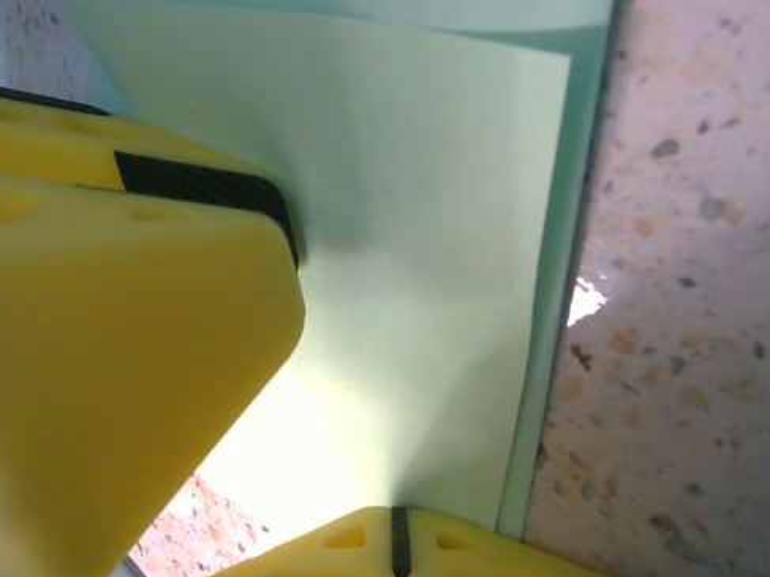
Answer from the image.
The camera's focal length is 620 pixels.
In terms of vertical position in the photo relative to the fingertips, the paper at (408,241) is further up.
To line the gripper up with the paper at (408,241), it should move 0.0 inches to the right and 1.8 inches up.
